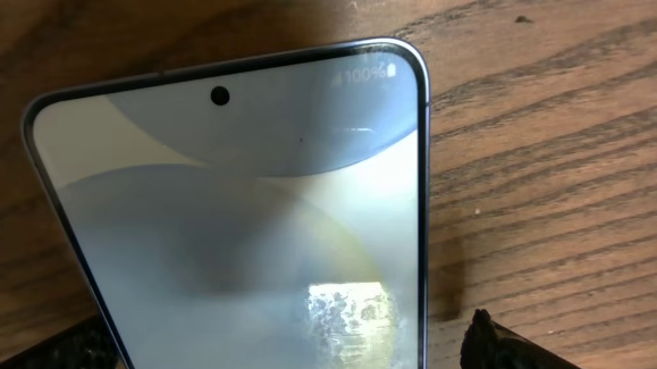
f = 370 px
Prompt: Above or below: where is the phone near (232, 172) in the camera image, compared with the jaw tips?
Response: above

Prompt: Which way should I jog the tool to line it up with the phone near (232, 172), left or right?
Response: left

